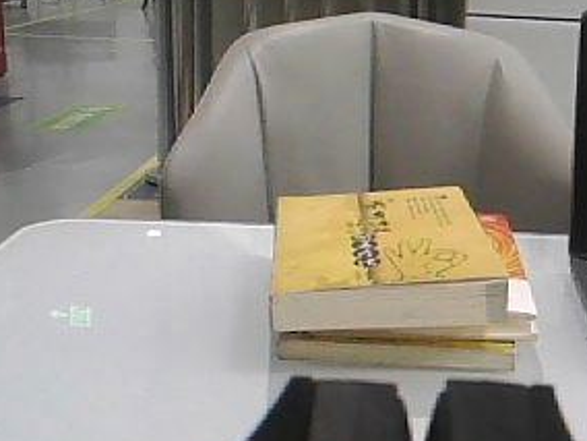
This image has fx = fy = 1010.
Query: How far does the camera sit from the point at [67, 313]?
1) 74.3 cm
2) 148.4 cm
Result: 1) 74.3 cm
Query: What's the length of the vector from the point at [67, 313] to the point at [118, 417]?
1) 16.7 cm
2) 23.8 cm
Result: 1) 16.7 cm
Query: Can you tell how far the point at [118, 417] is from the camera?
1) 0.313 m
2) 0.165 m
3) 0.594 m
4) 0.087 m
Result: 3) 0.594 m
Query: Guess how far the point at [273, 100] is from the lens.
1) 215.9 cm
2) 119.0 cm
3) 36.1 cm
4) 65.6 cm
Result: 2) 119.0 cm
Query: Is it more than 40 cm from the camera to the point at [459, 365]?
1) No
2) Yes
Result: 2) Yes
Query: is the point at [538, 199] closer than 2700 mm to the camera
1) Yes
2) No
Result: 1) Yes
